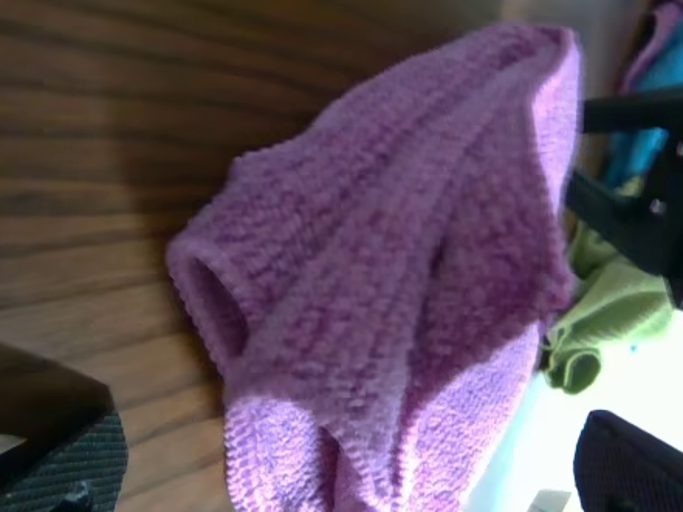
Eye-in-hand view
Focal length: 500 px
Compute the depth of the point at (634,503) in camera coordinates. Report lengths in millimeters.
The distance between the lens and the point at (634,503) is 76 millimeters.

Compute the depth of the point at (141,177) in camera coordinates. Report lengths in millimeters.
The distance between the lens and the point at (141,177) is 87 millimeters.

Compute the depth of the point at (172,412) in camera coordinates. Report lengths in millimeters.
The distance between the lens and the point at (172,412) is 109 millimeters.

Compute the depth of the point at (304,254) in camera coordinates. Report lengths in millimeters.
The distance between the lens and the point at (304,254) is 85 millimeters.

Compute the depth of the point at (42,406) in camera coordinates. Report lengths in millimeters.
The distance between the lens and the point at (42,406) is 84 millimeters.

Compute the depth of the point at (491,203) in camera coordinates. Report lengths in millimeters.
The distance between the lens and the point at (491,203) is 89 millimeters.

